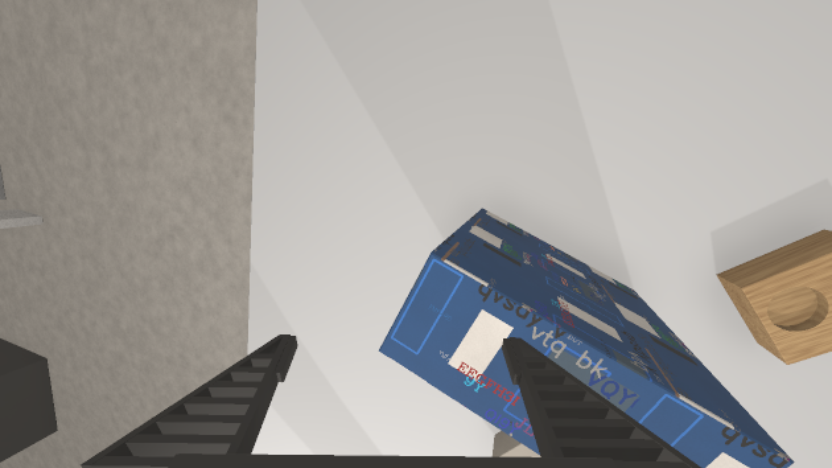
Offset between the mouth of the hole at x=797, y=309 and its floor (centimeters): 1.1
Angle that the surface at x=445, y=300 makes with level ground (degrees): 0
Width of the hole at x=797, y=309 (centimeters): 3.8
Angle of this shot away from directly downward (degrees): 19
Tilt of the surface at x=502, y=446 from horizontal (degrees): 89
